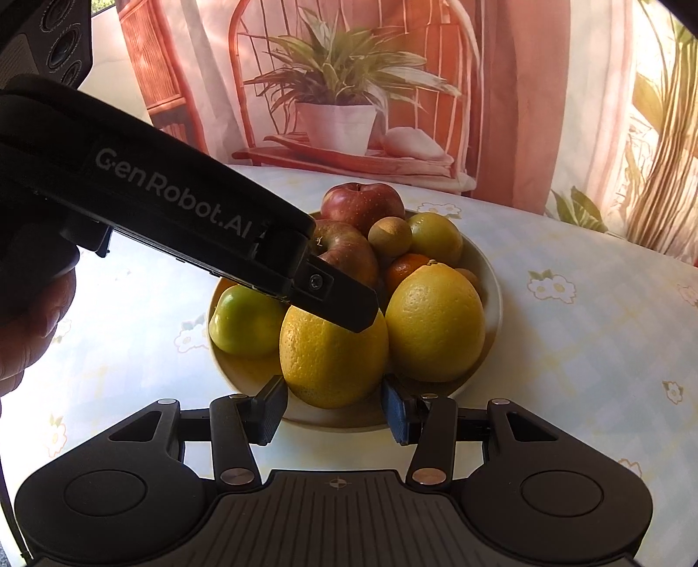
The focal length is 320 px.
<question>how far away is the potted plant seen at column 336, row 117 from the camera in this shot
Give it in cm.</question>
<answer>Approx. 43.9cm</answer>
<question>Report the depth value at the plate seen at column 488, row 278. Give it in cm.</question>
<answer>Approx. 20.4cm</answer>
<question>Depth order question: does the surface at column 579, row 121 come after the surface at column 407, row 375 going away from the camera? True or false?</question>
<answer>True</answer>
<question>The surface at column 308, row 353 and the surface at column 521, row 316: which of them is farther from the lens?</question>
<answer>The surface at column 521, row 316</answer>
